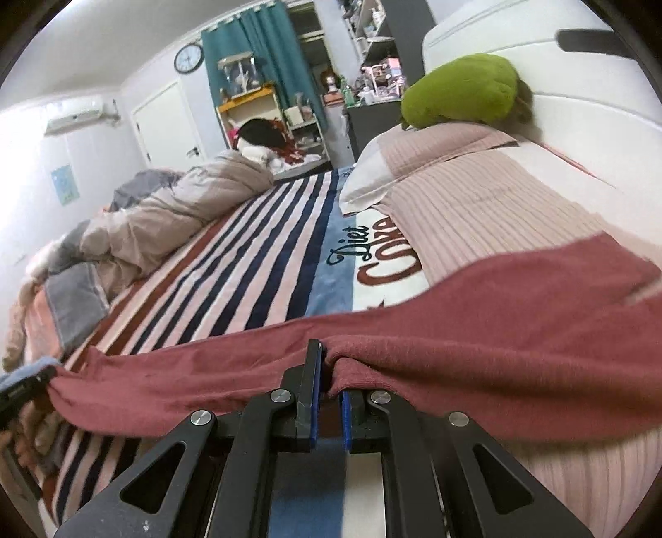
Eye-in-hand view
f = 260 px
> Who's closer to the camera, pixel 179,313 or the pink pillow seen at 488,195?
pink pillow seen at 488,195
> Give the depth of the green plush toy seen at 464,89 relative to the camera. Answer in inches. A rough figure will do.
15
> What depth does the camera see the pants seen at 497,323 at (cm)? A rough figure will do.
17
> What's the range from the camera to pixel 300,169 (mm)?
1643
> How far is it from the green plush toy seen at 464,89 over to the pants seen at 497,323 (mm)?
529
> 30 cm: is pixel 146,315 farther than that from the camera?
Yes
